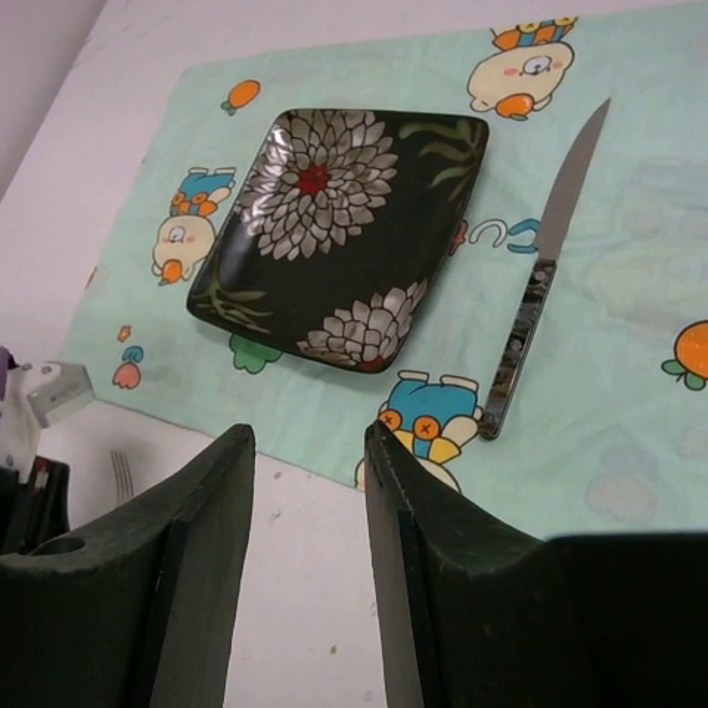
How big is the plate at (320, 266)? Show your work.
Real span ≈ 19.3 cm
Edges: (282, 350), (391, 113)
Span in the image = √((391 - 282)² + (350 - 113)²) = 261 px
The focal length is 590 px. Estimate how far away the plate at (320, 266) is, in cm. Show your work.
Distance from the camera = focal length × real span / span in the image = 590 × 19.3 / 261 = 43.6 cm
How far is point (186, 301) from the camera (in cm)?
45.2
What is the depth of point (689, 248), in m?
0.32
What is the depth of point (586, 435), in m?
0.31
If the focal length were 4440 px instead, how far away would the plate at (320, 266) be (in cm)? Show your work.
Distance from the camera = focal length × real span / span in the image = 4440 × 19.3 / 261 = 328.3 cm
